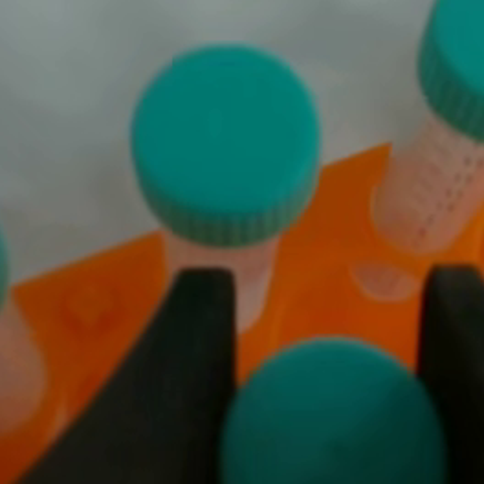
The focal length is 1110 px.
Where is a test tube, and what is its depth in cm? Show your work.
Position in the image: (332, 428)
Endpoints: (226, 424), (439, 424)
Size in pixels = 439 - 226 = 213 px
Real size ≈ 2.0 cm
Depth = focal length × real size / size in pixels = 1110 × 2.0 / 213 = 10.4 cm
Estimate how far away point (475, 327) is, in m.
0.104
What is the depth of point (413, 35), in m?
0.283
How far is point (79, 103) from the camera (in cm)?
26.1
